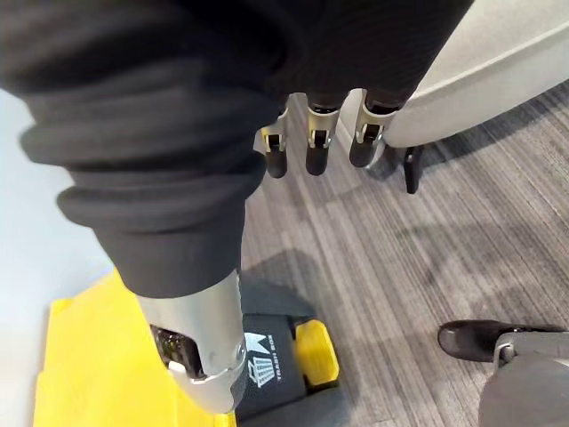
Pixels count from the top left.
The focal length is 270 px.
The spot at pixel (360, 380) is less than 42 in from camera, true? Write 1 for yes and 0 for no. 1
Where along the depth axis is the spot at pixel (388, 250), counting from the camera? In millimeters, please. 591 mm.
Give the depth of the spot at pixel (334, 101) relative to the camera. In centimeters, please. It's 11.8 cm away.
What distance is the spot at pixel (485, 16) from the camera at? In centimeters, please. Approximately 25.1 cm.
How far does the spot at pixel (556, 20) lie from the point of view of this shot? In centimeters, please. The depth is 25.1 cm.
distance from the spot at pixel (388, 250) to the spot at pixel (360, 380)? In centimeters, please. I get 27.3 cm.
